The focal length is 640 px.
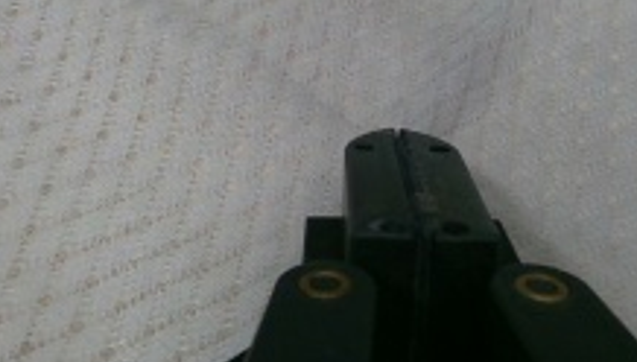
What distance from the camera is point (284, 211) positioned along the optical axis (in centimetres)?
11.4

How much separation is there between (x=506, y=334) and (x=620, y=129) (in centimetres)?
6.8

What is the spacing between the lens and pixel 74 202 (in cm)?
11.5

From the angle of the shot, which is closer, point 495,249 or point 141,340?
point 495,249

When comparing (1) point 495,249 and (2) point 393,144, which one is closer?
(1) point 495,249

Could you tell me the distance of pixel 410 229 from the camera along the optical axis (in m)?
0.076

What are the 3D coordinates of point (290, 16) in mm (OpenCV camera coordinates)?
(-6, -33, 126)

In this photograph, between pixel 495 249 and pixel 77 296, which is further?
pixel 77 296

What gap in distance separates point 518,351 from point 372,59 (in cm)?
7.3

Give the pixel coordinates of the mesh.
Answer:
[77,77]

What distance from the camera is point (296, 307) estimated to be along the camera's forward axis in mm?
66

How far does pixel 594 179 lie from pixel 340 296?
6.7 cm

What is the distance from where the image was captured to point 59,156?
118mm

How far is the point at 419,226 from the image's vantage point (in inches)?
2.99

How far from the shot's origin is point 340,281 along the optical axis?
0.072 m

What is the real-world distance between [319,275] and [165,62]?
0.225 feet

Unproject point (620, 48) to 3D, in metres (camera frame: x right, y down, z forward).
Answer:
(0.060, -0.026, 0.122)

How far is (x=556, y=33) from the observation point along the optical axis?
12.4cm
